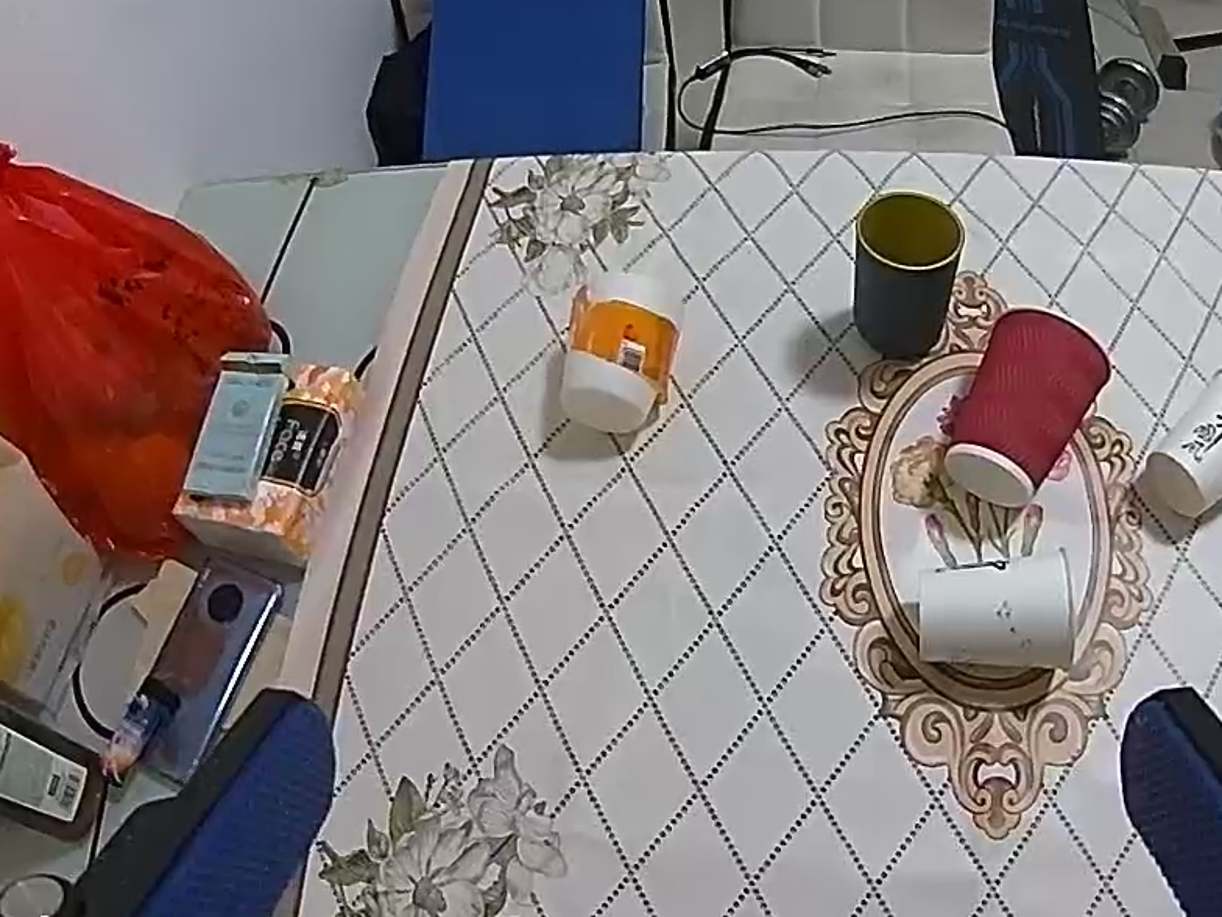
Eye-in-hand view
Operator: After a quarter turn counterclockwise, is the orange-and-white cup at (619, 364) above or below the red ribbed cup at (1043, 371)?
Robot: below
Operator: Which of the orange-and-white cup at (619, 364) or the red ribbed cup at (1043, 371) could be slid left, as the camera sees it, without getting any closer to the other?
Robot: the orange-and-white cup
